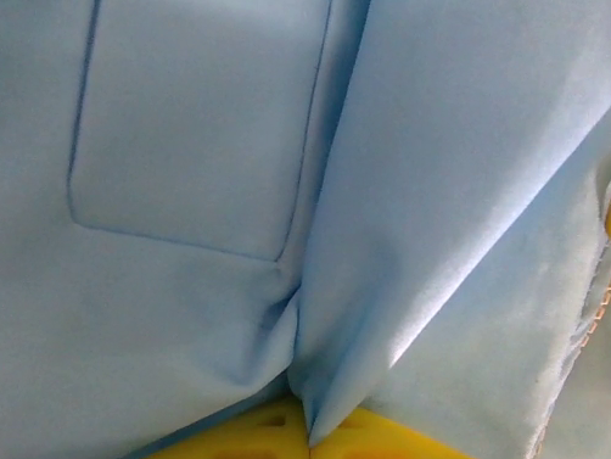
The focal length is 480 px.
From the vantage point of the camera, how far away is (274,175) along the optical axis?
0.07 meters

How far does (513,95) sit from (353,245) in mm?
30

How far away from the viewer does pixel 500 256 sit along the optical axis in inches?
3.25

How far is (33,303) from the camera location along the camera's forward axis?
2.39 inches

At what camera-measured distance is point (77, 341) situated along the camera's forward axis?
0.206 ft

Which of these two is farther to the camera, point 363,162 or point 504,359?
point 504,359

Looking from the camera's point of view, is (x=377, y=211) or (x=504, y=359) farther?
(x=504, y=359)

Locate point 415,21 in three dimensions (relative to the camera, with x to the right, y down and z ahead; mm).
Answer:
(14, -27, 64)

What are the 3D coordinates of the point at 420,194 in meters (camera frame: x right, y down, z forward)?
(0.016, -0.005, 0.065)

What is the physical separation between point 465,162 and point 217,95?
0.04 m

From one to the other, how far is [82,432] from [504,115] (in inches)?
2.85

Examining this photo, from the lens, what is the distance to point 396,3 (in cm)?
6.4

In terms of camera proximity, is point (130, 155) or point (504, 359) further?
point (504, 359)

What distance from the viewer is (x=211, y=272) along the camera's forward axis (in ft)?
0.23

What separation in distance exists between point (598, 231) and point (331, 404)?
5.6cm

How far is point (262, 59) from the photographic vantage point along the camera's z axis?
0.07 metres

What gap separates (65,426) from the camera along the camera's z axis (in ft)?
0.21

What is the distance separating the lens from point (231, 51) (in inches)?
2.57

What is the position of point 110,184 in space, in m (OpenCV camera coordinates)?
(-0.026, -0.006, 0.064)

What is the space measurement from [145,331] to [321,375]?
1.04 inches
